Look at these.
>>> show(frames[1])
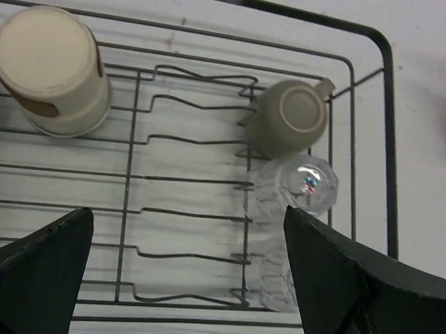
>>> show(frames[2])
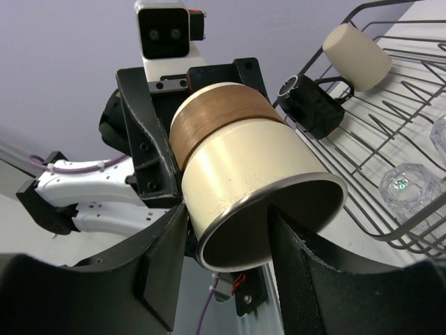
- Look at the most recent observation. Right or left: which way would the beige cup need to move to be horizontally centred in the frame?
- left
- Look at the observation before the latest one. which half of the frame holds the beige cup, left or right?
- left
